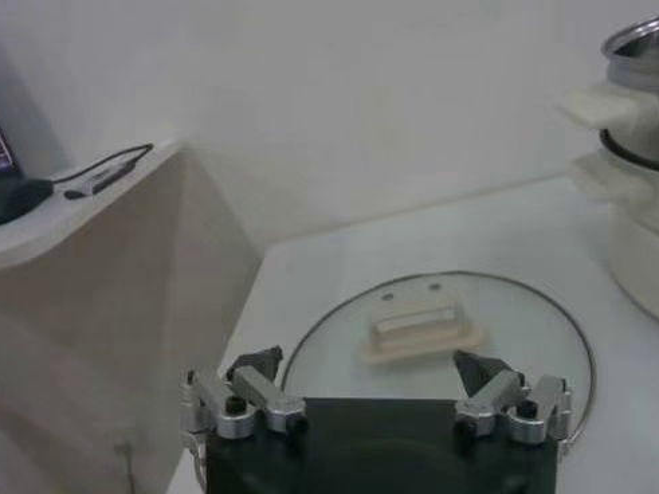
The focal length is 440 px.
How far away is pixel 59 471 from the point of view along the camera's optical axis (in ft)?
3.614

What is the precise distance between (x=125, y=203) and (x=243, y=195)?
19.6 cm

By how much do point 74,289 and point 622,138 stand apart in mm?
870

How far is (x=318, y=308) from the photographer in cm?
53.6

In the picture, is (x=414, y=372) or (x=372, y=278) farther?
(x=372, y=278)

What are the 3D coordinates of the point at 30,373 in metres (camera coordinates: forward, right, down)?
(0.949, -0.626, 0.266)

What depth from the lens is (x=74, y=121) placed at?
26.59 inches

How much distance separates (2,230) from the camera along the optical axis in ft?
1.507

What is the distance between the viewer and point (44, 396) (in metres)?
0.977

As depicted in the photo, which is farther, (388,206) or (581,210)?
(388,206)

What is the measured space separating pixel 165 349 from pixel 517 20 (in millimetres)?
816

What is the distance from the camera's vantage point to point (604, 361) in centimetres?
34.8

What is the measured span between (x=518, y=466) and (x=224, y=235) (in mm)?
666

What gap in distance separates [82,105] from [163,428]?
695mm

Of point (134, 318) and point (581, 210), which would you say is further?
point (134, 318)

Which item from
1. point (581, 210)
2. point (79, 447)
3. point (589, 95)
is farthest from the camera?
point (79, 447)

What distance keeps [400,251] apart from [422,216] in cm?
9.5

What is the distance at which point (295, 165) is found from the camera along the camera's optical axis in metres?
0.677

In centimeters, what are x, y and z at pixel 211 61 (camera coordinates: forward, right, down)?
(61.6, -16.2, -25.6)

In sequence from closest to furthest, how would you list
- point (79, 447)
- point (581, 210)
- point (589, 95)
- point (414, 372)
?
point (589, 95) → point (414, 372) → point (581, 210) → point (79, 447)

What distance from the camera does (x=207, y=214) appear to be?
0.730 m

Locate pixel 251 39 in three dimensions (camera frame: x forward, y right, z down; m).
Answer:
(0.598, -0.104, -0.278)

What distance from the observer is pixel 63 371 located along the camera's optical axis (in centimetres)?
93.6
